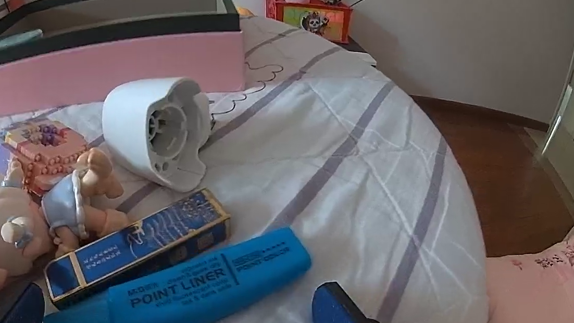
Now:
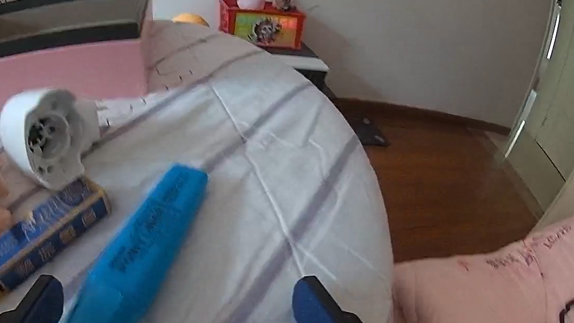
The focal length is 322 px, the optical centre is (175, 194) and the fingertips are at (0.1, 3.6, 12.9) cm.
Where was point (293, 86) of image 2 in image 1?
[382, 86]
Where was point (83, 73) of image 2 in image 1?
[170, 64]
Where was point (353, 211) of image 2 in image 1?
[457, 213]
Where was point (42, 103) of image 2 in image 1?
[167, 94]
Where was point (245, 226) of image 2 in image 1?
[373, 228]
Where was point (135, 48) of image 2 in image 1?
[235, 40]
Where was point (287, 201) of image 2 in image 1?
[406, 203]
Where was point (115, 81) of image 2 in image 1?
[208, 73]
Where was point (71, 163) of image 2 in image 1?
[187, 160]
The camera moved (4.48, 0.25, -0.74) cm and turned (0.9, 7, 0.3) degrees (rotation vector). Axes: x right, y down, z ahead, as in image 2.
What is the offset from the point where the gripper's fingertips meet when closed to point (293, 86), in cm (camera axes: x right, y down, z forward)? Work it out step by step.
In image 1: (382, 86)
Lens distortion: too large to triangulate
Depth ≈ 24.5 cm
Right of the camera ≈ 9.8 cm
Down from the camera ≈ -9.0 cm
From the fingertips = (right, down, depth) − fingertips = (9.8, -9.0, 24.5) − (0.1, 3.6, 12.9) = (9.7, -12.6, 11.6) cm
Between the fingers? no
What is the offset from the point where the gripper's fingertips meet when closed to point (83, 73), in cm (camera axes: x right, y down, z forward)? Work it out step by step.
In image 1: (170, 64)
Lens distortion: too large to triangulate
Depth ≈ 21.9 cm
Right of the camera ≈ -6.8 cm
Down from the camera ≈ -9.0 cm
From the fingertips = (right, down, depth) − fingertips = (-6.8, -9.0, 21.9) − (0.1, 3.6, 12.9) = (-6.9, -12.6, 9.0) cm
Between the fingers? no
